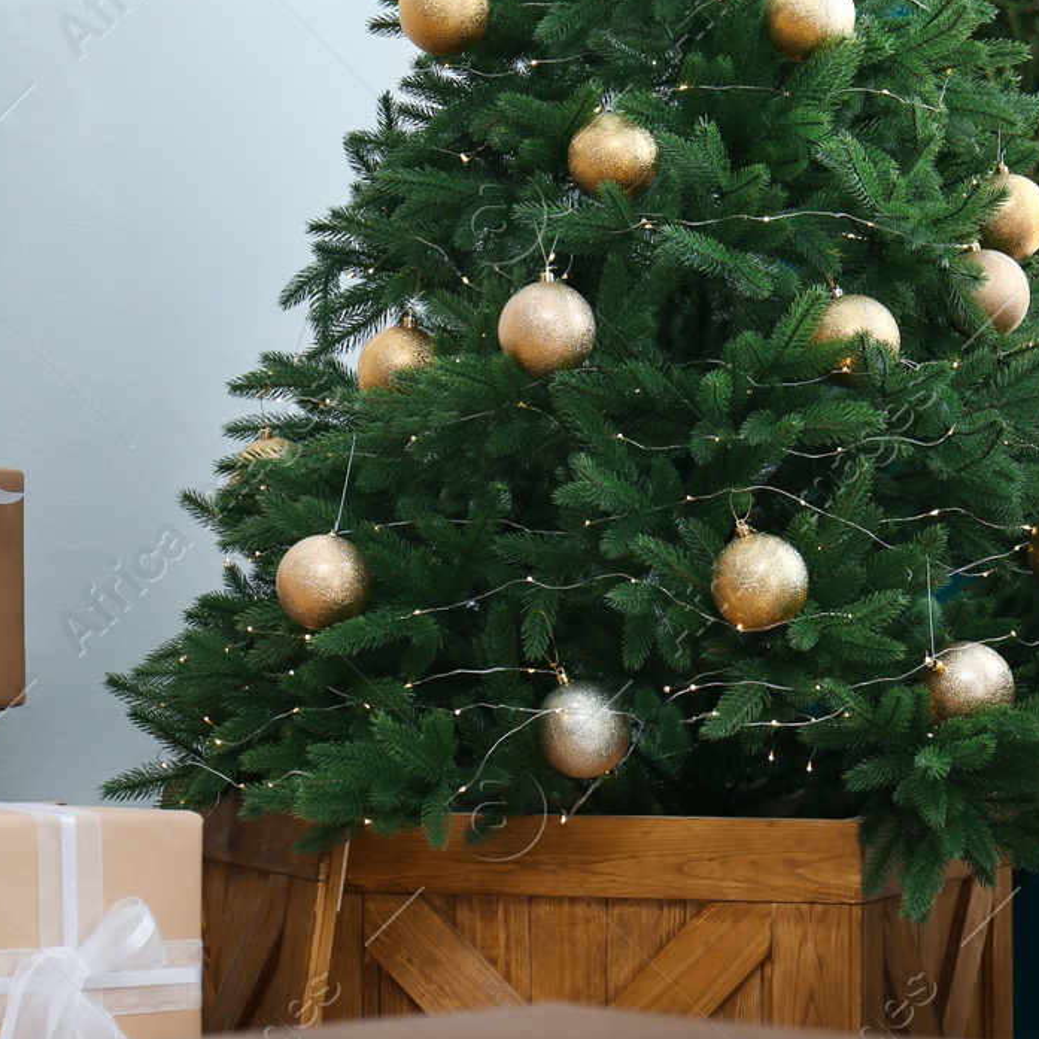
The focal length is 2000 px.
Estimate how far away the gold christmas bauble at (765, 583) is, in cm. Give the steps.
Opposite edges: (743, 522), (742, 631)
True size ≈ 9.6 cm
Apparent size = √((743 - 742)² + (631 - 522)²) = 109 px
Depth = focal length × true size / apparent size = 2000 × 9.6 / 109 = 176.1 cm
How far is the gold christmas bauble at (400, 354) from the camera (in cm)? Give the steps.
Opposite edges: (356, 379), (431, 338)
True size ≈ 9.0 cm
Apparent size = √((431 - 356)² + (379 - 338)²) = 85 px
Depth = focal length × true size / apparent size = 2000 × 9.0 / 85 = 211.8 cm
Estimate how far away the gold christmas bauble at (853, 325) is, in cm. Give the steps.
Opposite edges: (811, 335), (900, 335)
True size ≈ 8.4 cm
Apparent size = 900 - 811 = 89 px
Depth = focal length × true size / apparent size = 2000 × 8.4 / 89 = 188.8 cm
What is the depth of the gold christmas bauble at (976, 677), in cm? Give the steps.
Opposite edges: (928, 691), (1012, 671)
True size ≈ 7.8 cm
Apparent size = √((1012 - 928)² + (691 - 671)²) = 86 px
Depth = focal length × true size / apparent size = 2000 × 7.8 / 86 = 181.4 cm
